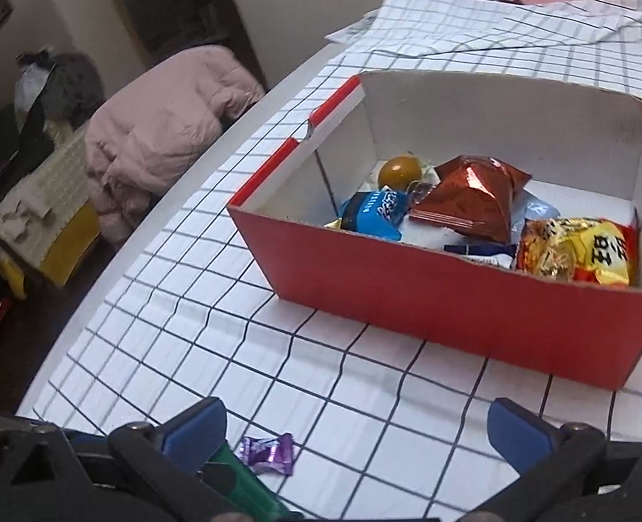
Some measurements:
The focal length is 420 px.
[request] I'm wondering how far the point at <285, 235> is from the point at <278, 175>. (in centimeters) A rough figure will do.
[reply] 7
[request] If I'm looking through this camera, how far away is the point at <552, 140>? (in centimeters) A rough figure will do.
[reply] 33
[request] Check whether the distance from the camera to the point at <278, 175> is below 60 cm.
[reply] yes
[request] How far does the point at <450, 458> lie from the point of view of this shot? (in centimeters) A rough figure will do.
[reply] 23
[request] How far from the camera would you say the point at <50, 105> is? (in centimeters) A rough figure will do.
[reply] 162
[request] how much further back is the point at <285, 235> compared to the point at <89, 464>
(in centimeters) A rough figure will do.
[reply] 20
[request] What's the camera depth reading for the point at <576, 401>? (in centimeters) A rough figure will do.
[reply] 23
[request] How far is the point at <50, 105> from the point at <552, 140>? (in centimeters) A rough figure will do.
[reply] 208
